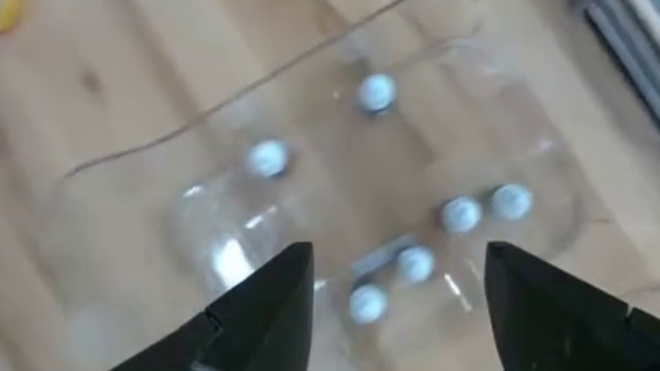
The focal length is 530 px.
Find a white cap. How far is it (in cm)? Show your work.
Pixel: (270, 152)
Edge pixels: (247, 158), (288, 158)
Apparent size = 288 - 247 = 41 px
True size ≈ 2.1 cm
Depth = focal length · true size / apparent size = 530 · 2.1 / 41 = 27.1 cm
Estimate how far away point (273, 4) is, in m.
0.33
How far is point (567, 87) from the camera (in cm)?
32.6
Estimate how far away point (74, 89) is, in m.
0.32
